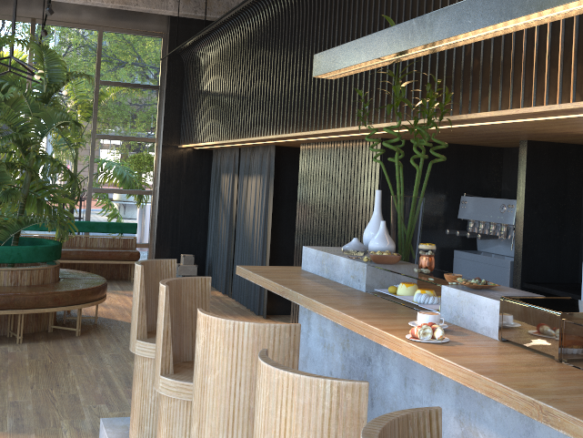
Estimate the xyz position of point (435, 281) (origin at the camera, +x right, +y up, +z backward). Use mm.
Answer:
(658, -284, -3713)

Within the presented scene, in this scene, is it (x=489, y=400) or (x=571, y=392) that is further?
(x=489, y=400)

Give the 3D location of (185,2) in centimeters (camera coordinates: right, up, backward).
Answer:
(-157, 317, -1165)

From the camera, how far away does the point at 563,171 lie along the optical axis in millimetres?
6129

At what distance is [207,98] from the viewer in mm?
10859

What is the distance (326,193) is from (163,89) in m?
5.33

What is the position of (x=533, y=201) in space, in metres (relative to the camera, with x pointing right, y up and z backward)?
(1.82, 0.13, -6.05)

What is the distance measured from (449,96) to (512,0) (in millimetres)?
1425

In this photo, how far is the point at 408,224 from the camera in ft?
15.2

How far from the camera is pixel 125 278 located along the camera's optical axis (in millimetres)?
12344

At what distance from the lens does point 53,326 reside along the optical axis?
8122 mm

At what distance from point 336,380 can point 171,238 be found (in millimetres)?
10527

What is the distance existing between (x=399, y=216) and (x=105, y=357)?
3.60m

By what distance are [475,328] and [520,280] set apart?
9.46 feet

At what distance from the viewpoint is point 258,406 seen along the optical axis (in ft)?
7.63

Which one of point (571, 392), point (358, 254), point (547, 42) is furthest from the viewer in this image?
point (358, 254)

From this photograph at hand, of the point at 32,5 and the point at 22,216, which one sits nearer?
the point at 22,216

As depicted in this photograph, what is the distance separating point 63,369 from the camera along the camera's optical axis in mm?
6700

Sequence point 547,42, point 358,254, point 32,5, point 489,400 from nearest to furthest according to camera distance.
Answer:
point 489,400, point 547,42, point 358,254, point 32,5

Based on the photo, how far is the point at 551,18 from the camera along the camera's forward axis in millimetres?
3069

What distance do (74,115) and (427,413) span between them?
1100cm

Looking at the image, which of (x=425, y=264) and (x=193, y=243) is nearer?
(x=425, y=264)

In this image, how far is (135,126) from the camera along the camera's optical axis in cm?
1242
